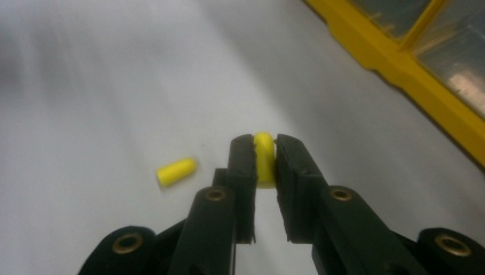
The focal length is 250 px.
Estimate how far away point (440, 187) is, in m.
0.163
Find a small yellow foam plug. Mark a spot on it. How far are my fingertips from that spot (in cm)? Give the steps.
Where the fingertips would meet: pixel (261, 151), depth ≈ 11.2 cm
Small yellow foam plug: pixel (171, 173), depth ≈ 15.4 cm
Forward = object depth - fingertip depth = 15.4 - 11.2 = 4.2 cm
Right of the fingertips ≈ -5.3 cm
Down from the fingertips ≈ 1.6 cm
Distance = √(forward² + right² + down²) = √(4.2² + (-5.3)² + 1.6²) = 6.9 cm
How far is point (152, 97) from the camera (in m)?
0.193
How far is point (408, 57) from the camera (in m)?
0.181
